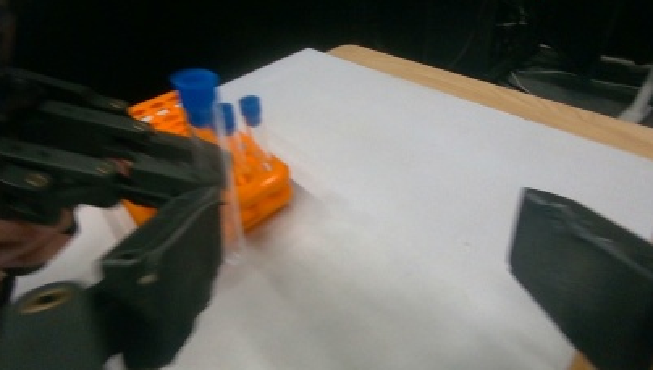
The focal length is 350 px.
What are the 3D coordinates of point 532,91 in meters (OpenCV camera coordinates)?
(0.971, -0.442, 1.636)

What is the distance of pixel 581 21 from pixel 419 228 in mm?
1693

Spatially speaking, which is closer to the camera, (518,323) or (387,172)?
(518,323)

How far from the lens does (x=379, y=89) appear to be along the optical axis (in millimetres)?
494

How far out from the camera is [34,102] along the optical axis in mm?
164

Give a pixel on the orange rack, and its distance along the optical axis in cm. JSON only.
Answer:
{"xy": [256, 183], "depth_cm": 29.3}

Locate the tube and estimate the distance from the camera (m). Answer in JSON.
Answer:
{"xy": [207, 146], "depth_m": 0.152}

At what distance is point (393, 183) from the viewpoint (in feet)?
1.127

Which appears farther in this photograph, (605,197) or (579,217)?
(605,197)

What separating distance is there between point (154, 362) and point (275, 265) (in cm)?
22.1

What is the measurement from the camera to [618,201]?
0.968 feet

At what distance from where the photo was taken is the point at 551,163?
33.9 centimetres

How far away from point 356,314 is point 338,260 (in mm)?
48

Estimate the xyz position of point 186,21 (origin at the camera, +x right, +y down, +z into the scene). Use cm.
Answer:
(-35.7, -41.7, 89.9)

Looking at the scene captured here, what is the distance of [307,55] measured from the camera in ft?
2.017

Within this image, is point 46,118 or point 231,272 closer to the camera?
point 46,118

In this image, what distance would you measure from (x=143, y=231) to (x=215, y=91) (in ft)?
0.291

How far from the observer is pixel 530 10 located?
65.63 inches

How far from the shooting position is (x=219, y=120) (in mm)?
150
